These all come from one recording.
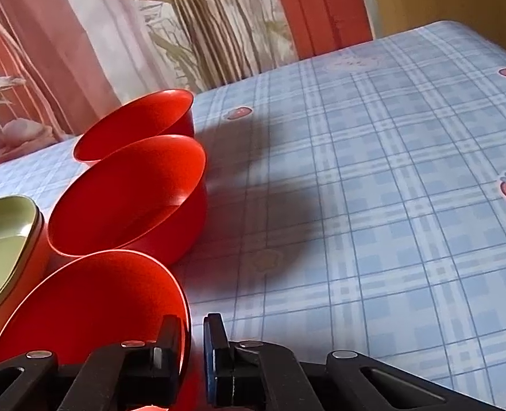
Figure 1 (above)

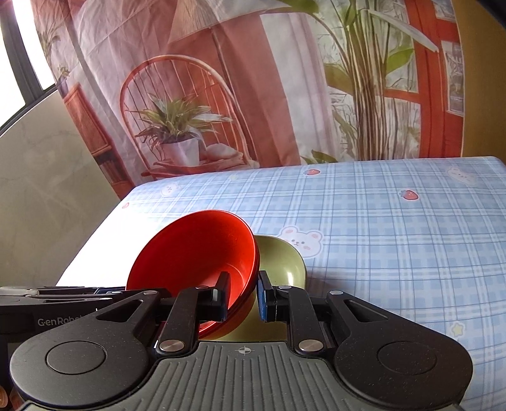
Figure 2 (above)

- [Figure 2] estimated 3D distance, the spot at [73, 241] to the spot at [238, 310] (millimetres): 1250
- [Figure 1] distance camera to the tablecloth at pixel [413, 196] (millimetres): 254
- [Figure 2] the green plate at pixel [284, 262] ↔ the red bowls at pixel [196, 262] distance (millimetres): 94
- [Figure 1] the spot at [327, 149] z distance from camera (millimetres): 324
